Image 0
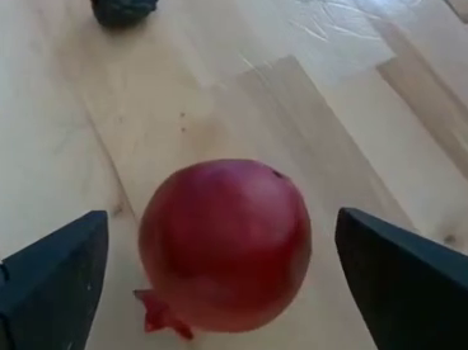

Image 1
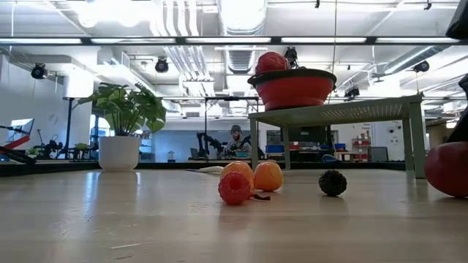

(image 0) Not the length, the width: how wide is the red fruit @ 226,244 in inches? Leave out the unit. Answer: 1.8
